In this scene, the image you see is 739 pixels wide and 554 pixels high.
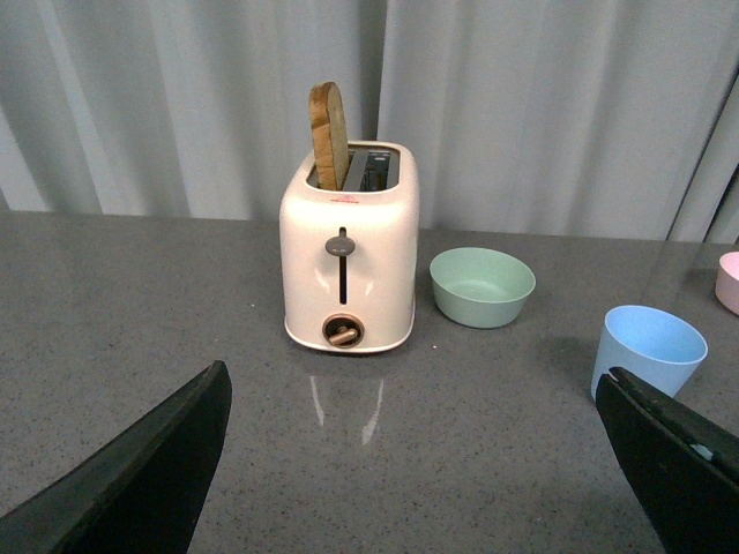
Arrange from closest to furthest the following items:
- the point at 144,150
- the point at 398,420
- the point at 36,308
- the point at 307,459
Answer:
the point at 307,459 < the point at 398,420 < the point at 36,308 < the point at 144,150

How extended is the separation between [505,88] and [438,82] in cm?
9.1

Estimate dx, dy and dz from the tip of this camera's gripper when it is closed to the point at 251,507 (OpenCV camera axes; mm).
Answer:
(-93, 139, 226)

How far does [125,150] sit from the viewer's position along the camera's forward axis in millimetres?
696

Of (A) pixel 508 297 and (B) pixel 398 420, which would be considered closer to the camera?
(B) pixel 398 420

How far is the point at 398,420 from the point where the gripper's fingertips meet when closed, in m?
0.314

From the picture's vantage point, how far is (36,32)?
61.2 centimetres

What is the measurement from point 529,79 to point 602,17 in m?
0.106

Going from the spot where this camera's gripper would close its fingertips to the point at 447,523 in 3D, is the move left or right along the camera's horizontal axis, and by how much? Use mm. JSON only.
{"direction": "right", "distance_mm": 46}

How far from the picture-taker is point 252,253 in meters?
0.665

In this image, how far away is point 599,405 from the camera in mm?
101

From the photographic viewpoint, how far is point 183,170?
70.3 centimetres

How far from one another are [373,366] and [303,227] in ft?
0.517

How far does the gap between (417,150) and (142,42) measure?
1.313 feet

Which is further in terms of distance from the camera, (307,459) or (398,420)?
(398,420)

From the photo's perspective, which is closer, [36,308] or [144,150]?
[36,308]

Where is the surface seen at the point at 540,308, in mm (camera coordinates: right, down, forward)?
(208, 31, 557)

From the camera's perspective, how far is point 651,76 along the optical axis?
1.975 feet

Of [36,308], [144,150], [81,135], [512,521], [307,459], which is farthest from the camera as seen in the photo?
[144,150]

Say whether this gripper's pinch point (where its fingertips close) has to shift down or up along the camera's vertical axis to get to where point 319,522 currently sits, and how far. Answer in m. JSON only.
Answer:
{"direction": "down", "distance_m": 0.145}

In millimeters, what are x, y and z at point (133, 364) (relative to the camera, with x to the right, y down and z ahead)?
(-234, 80, 455)

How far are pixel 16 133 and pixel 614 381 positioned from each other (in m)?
0.869

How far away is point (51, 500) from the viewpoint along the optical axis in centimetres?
6.2

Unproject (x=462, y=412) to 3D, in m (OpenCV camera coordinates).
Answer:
(0.083, 0.115, 0.410)

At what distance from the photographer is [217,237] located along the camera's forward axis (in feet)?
2.330

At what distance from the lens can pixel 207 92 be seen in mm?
627

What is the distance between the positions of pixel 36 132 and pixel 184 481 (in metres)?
0.816
